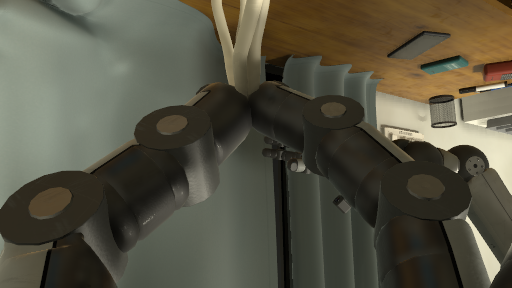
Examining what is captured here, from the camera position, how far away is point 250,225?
1.01m

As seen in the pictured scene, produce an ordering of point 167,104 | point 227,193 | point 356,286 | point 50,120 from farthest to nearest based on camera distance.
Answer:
point 356,286
point 227,193
point 167,104
point 50,120

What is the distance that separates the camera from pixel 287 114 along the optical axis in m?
0.12

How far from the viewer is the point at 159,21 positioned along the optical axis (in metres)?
0.90

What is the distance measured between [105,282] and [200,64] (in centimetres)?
88.8

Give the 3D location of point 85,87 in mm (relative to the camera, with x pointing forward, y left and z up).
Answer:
(829, 314, 104)

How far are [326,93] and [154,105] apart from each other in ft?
1.66

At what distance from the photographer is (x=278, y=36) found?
100.3cm

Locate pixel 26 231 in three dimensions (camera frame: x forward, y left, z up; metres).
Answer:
(0.086, 0.044, -0.017)

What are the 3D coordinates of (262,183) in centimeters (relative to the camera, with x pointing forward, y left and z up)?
(104.1, -1.5, -9.1)

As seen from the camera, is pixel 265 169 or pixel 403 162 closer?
pixel 403 162

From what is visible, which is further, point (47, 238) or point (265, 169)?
point (265, 169)

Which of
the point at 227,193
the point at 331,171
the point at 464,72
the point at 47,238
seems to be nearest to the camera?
the point at 47,238

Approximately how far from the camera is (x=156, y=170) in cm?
10.3

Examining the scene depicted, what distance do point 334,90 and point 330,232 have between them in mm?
373

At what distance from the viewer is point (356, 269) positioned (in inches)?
46.78

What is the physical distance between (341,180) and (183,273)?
793 mm

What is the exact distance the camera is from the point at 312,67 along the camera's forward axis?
3.734ft

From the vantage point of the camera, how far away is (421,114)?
159.0 centimetres

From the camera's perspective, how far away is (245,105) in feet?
0.42

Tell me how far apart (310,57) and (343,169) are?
105.0 centimetres

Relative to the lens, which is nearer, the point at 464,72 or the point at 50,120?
the point at 50,120

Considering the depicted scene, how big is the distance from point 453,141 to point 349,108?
1.74 meters
